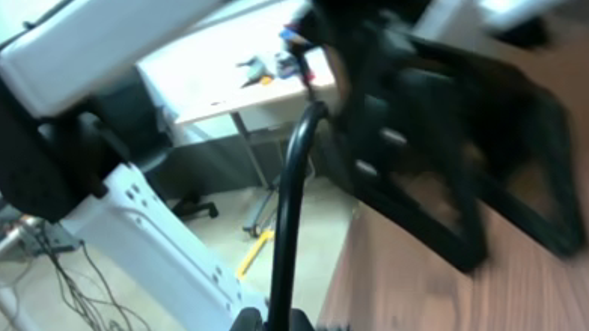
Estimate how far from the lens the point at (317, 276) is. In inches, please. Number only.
79.8

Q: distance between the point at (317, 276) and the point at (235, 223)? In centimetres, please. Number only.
80.4

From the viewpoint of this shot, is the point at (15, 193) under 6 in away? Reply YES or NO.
NO

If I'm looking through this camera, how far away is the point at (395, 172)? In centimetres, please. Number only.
21.8

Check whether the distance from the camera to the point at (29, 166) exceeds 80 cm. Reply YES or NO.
NO

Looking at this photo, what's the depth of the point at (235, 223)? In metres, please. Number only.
2.702

